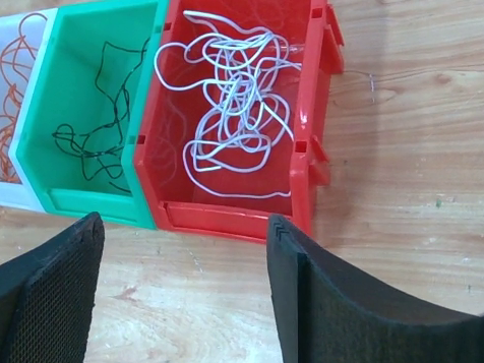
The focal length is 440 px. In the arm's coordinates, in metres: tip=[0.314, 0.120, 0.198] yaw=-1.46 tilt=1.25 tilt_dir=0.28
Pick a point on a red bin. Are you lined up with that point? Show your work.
Red bin: pixel (281, 3)
Spot straight below the gripper: (312, 277)
Offset right in the image ≈ 0.008 m (as if seen from straight overhead; perspective puts the point's pixel left of the landing spot)
Offset up in the image ≈ 0.182 m
Image right, in the arm's axes = (cos(yaw), sin(yaw)) = (cos(-1.46), sin(-1.46)) = (0.111, -0.994)
Image up, in the arm's axes = (-sin(yaw), cos(yaw)) = (0.994, 0.111)
Move = offset right × image right + offset up × image up = 0.008 × (0.111, -0.994) + 0.182 × (0.994, 0.111) = (0.182, 0.012) m
Goal = tip + move = (0.314, 0.120) + (0.182, 0.012) = (0.496, 0.132) m
Length of the move = √(0.182² + 0.012²) = 0.182 m
Lined up (within 0.02 m)? 0.182 ≥ 0.02, so no
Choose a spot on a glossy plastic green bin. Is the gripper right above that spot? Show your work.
Glossy plastic green bin: pixel (73, 144)
Spot straight below the gripper: (312, 277)
Offset right in the image ≈ -0.204 m
Offset up in the image ≈ 0.124 m
Image right, in the arm's axes = (cos(yaw), sin(yaw)) = (cos(-1.46), sin(-1.46)) = (0.111, -0.994)
Image up, in the arm's axes = (-sin(yaw), cos(yaw)) = (0.994, 0.111)
Move = offset right × image right + offset up × image up = -0.204 × (0.111, -0.994) + 0.124 × (0.994, 0.111) = (0.101, 0.217) m
Goal = tip + move = (0.314, 0.120) + (0.101, 0.217) = (0.415, 0.337) m
Length of the move = √(0.101² + 0.217²) = 0.239 m
Lined up (within 0.02 m)? 0.239 ≥ 0.02, so no
